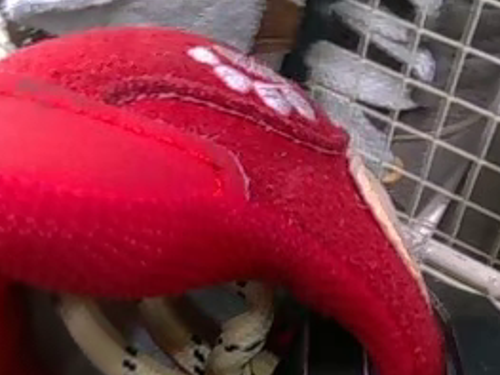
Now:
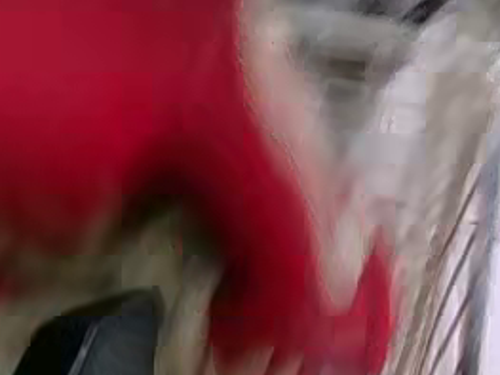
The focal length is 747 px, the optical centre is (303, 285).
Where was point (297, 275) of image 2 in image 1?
moved
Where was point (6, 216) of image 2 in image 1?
moved
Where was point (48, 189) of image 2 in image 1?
moved
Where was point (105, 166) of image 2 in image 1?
moved
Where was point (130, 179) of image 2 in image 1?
moved
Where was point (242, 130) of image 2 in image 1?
moved
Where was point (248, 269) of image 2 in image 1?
moved
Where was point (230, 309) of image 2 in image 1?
moved
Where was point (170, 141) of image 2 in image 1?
moved
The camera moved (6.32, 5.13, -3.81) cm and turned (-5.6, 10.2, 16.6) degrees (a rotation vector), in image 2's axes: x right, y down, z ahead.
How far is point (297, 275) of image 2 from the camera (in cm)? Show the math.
Match in image 1: it moved, so can't triangulate
Estimated depth ≈ 10.4 cm
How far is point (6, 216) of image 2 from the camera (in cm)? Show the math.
Match in image 1: it moved, so can't triangulate
Estimated depth ≈ 8.8 cm
